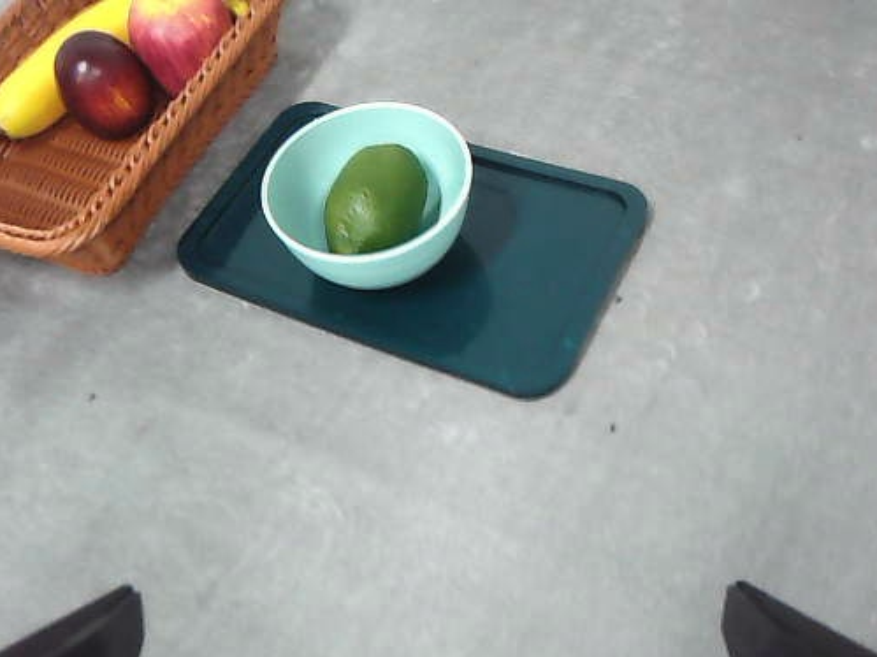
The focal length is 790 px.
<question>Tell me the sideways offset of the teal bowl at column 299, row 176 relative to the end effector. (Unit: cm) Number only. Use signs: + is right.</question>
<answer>-7.8</answer>
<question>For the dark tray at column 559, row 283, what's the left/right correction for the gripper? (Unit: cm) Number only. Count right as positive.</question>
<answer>7.4</answer>
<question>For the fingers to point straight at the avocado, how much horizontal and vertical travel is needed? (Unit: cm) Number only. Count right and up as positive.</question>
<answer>-3.0, 2.7</answer>
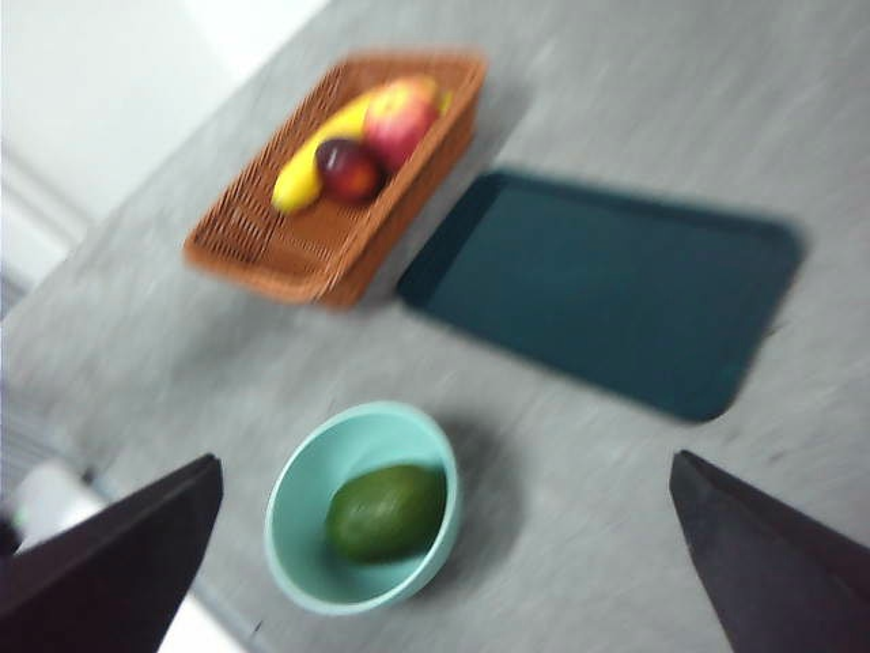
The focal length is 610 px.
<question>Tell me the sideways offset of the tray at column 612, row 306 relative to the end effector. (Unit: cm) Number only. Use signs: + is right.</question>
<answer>11.4</answer>
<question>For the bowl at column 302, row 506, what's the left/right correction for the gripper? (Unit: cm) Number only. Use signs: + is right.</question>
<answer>-8.9</answer>
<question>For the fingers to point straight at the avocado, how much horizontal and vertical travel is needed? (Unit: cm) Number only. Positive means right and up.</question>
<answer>-3.3, -15.3</answer>
